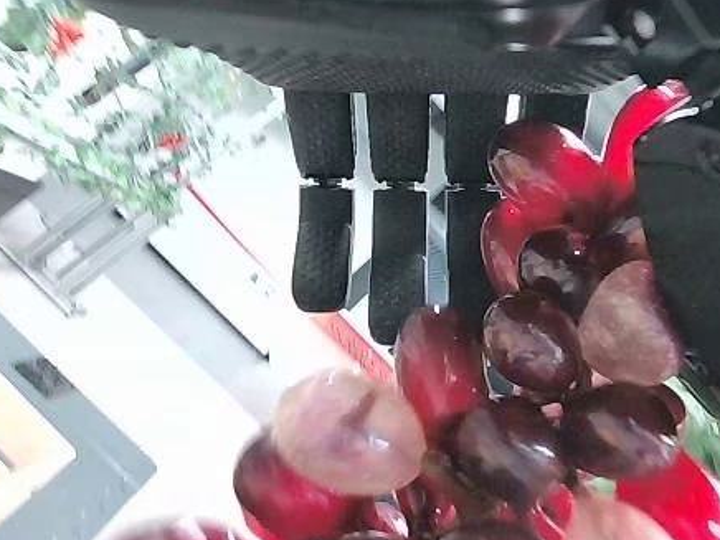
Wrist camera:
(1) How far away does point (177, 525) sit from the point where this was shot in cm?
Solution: Roughly 9.9 centimeters.
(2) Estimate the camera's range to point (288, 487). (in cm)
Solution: 9.4 centimeters.
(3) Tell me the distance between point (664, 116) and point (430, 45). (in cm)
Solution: Somewhere around 3.8 centimeters.
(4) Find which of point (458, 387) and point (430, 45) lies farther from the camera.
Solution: Point (458, 387) is farther.
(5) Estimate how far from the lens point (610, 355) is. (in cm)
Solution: Estimated at 7.9 centimeters.
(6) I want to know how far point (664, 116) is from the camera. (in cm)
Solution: Somewhere near 6.8 centimeters.
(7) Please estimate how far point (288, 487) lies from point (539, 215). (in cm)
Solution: They're about 7.3 centimeters apart.
